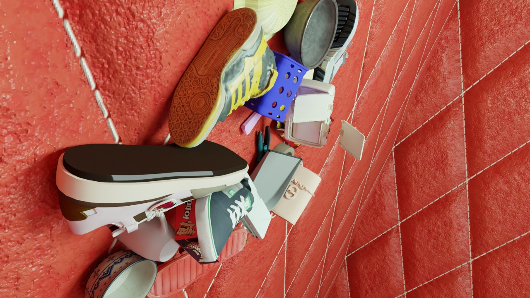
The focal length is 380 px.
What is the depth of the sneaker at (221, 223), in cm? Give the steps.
Opposite edges: (249, 177), (199, 249)
Actual size across the line of sight ≈ 14.7 cm
Size in pixels = √((249 - 199)² + (249 - 177)²) = 88 px
Distance = focal length · actual size / size in pixels = 380 · 14.7 / 88 = 63.5 cm
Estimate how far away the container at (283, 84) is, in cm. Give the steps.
Opposite edges: (290, 57), (261, 115)
Actual size across the line of sight ≈ 12.3 cm
Size in pixels = √((290 - 261)² + (115 - 57)²) = 65 px
Distance = focal length · actual size / size in pixels = 380 · 12.3 / 65 = 71.9 cm
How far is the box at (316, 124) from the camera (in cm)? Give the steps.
Opposite edges: (284, 117), (365, 138)
Actual size across the line of sight ≈ 17.0 cm
Size in pixels = √((365 - 284)² + (138 - 117)²) = 84 px
Distance = focal length · actual size / size in pixels = 380 · 17.0 / 84 = 76.9 cm
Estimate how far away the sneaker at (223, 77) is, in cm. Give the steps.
Opposite edges: (168, 131), (272, 51)
Actual size across the line of sight ≈ 21.3 cm
Size in pixels = √((272 - 168)² + (131 - 51)²) = 131 px
Distance = focal length · actual size / size in pixels = 380 · 21.3 / 131 = 61.8 cm
